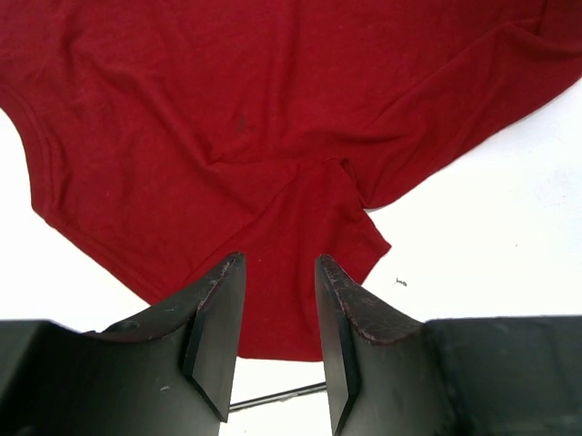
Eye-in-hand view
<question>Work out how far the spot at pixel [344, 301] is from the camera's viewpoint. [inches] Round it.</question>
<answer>4 in</answer>
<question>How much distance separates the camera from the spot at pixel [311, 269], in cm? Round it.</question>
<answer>33 cm</answer>
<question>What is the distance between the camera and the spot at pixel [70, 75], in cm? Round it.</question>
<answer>36 cm</answer>
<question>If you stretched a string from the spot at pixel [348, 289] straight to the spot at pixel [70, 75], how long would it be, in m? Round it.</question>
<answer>0.40 m</answer>
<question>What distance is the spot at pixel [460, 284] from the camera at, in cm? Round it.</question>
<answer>33 cm</answer>
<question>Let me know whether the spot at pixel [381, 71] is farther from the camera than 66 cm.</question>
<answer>No</answer>
